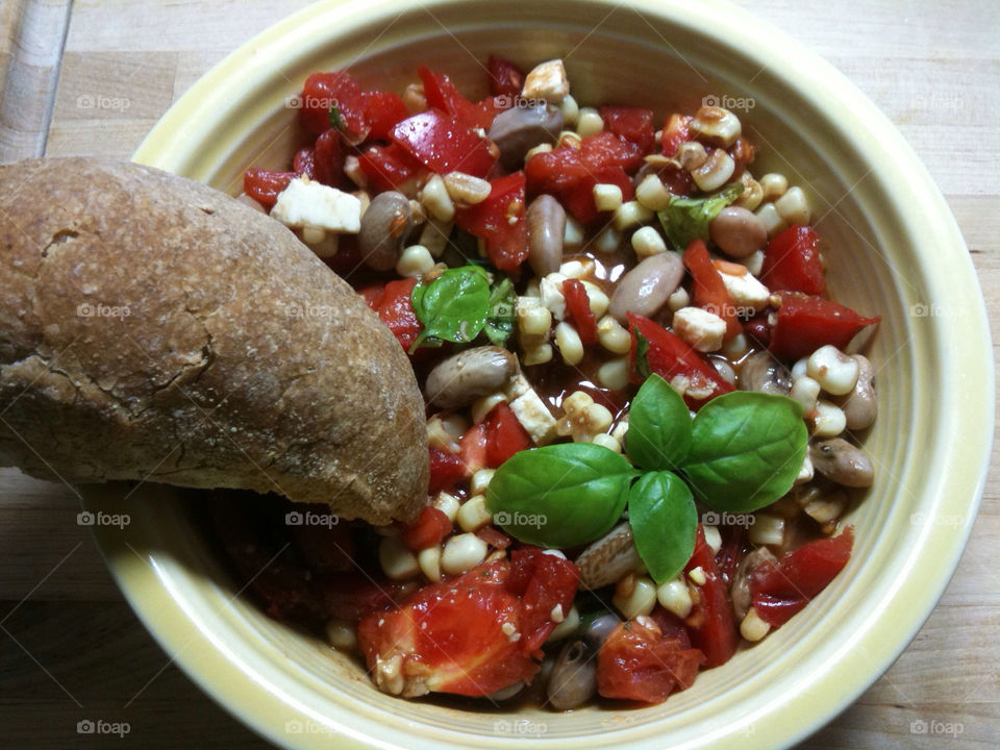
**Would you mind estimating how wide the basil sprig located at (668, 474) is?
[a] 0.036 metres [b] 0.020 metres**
a

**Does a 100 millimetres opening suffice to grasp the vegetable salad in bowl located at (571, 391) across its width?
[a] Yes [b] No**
b

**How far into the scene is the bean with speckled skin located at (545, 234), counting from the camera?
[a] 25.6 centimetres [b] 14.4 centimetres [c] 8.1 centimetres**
a

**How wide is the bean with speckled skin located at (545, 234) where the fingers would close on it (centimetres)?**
0.7 centimetres

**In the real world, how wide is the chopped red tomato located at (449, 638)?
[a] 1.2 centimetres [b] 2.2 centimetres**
b

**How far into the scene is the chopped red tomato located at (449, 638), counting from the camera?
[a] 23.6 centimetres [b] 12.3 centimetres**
a

